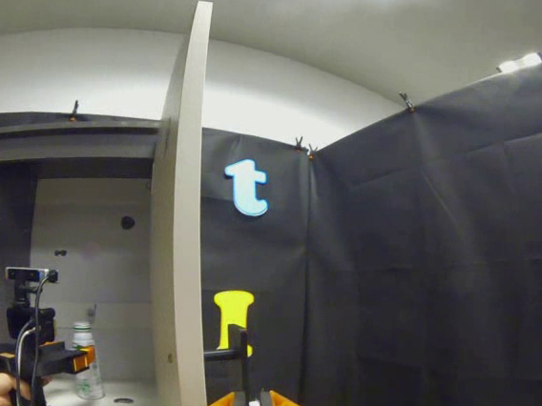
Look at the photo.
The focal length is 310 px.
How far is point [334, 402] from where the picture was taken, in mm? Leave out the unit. 845
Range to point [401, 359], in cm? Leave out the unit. 71.5
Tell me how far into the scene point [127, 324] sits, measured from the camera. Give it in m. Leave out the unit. 0.630
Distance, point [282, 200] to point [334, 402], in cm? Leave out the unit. 88.2
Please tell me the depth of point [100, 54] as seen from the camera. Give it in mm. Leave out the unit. 1202
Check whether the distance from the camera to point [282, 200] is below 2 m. Yep.
